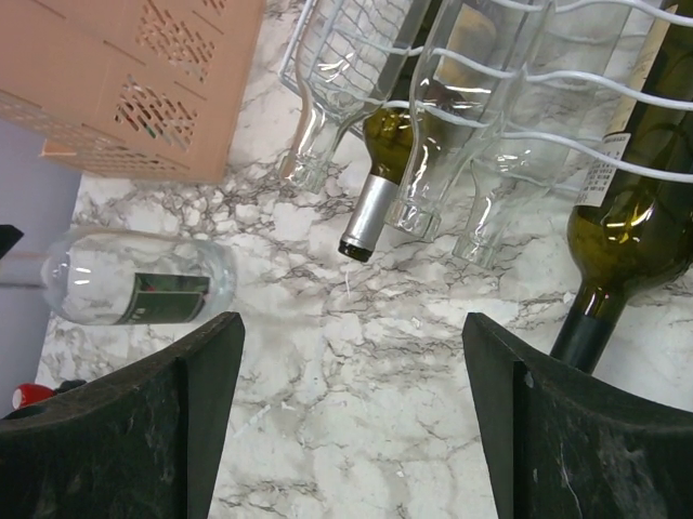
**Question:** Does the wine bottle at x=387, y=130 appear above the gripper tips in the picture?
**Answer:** yes

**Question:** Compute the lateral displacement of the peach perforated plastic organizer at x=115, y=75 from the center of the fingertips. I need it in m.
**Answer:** 0.235 m left

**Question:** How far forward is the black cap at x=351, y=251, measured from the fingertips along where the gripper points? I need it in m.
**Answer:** 0.168 m

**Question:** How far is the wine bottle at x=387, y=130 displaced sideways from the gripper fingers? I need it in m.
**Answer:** 0.017 m right

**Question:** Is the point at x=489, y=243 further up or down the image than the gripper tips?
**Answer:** up

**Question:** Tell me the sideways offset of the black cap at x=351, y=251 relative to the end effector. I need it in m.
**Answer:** 0.011 m left

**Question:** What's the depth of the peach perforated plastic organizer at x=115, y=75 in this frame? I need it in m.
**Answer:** 0.436 m

